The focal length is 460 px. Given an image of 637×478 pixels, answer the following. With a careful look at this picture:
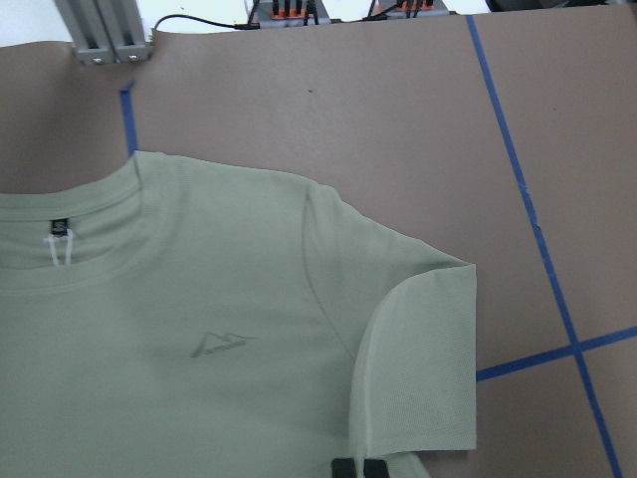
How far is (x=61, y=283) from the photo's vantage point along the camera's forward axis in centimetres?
39.8

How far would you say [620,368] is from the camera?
0.479 m

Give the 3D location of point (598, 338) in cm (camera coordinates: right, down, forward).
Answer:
(29.4, 10.6, 48.3)

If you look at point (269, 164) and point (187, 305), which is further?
point (269, 164)

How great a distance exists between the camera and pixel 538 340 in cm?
47.0

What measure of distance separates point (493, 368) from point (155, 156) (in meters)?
0.387

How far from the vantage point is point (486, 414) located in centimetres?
44.1

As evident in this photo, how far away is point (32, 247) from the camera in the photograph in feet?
1.316

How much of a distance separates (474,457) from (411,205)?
249 millimetres

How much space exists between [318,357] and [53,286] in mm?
239

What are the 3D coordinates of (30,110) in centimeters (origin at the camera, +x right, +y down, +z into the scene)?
(-27.1, -11.9, 42.9)

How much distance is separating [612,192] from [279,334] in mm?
418

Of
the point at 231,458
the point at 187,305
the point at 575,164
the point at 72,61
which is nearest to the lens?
the point at 231,458

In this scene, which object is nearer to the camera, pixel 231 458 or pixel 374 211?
pixel 231 458

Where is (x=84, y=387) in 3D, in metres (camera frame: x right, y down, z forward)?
(-0.195, 0.124, 0.380)

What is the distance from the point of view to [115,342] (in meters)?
0.394

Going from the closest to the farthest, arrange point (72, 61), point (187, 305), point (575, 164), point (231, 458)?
point (231, 458) < point (187, 305) < point (72, 61) < point (575, 164)

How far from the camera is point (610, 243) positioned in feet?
1.689

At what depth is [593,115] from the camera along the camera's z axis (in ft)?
1.825

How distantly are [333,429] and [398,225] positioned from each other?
205mm

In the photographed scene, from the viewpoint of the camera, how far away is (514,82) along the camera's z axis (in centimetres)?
54.5

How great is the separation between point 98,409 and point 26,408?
2.15 inches
